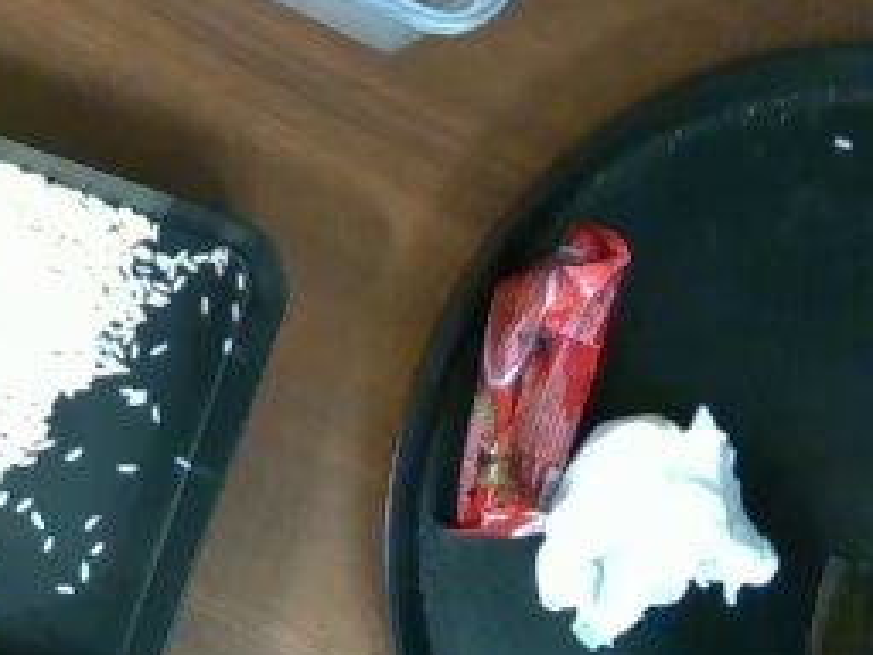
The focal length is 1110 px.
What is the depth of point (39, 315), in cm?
38.7
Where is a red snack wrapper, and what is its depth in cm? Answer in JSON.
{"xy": [533, 380], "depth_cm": 37.4}
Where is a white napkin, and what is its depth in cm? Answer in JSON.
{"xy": [656, 533], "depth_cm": 37.2}
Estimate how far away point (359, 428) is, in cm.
39.9
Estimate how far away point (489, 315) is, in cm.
39.3
